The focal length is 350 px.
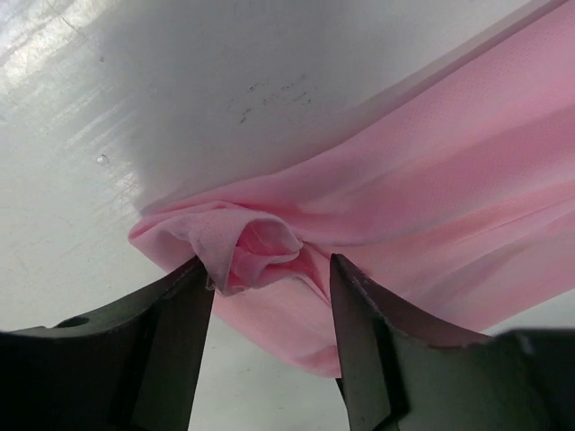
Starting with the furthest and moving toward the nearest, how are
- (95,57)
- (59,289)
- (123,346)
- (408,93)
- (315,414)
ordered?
1. (315,414)
2. (59,289)
3. (408,93)
4. (95,57)
5. (123,346)

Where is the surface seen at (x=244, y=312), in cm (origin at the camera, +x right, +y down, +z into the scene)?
(-2.2, 5.1, 18.7)

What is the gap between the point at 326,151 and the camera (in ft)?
0.447

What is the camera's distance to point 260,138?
0.419ft

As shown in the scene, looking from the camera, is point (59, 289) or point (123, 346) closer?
point (123, 346)

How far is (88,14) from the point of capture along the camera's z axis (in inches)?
3.65

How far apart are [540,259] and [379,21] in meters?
0.187

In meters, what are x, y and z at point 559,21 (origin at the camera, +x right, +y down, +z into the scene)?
(0.093, -0.067, 0.119)

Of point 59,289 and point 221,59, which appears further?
point 59,289

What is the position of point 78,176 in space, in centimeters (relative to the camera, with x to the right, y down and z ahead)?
(-7.2, -1.4, 12.1)

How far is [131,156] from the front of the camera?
12.1cm

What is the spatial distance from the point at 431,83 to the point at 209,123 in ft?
0.269

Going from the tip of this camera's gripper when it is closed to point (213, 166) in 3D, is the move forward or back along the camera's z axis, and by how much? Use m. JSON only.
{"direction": "back", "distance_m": 0.019}

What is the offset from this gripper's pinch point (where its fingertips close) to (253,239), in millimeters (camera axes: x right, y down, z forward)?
(-8, -8, 2)

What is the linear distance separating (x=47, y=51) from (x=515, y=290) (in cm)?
27.7

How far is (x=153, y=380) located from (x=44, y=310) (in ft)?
0.366

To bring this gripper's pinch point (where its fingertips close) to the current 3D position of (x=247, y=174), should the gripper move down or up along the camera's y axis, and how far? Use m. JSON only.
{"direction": "up", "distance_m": 0.034}

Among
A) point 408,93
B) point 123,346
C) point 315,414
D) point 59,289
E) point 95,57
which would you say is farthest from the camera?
point 315,414

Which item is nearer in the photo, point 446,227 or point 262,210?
point 262,210

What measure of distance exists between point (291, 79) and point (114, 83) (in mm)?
55

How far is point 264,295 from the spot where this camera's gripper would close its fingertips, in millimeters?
38

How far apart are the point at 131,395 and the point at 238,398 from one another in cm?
21.5

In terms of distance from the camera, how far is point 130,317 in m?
0.077

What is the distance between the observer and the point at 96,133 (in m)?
0.113

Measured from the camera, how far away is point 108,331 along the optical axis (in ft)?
0.205

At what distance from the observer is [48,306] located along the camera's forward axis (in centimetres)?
15.7

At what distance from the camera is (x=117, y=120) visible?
0.368 ft
